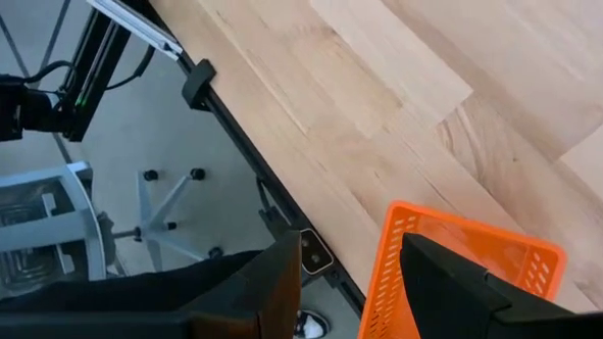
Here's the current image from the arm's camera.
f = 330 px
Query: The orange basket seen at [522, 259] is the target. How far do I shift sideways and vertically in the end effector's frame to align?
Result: Right by 14.2 centimeters; down by 8.6 centimeters.
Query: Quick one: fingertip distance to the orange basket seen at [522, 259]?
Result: 20.5 centimeters.
